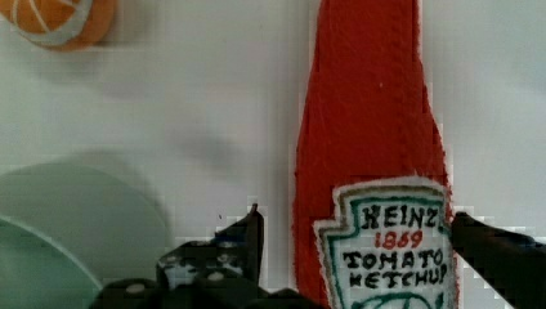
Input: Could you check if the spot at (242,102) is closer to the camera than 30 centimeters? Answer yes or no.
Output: Yes.
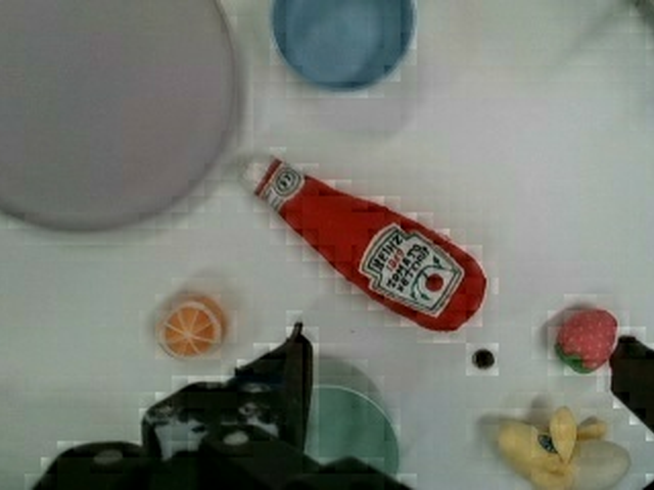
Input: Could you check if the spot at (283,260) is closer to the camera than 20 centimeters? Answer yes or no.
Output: No.
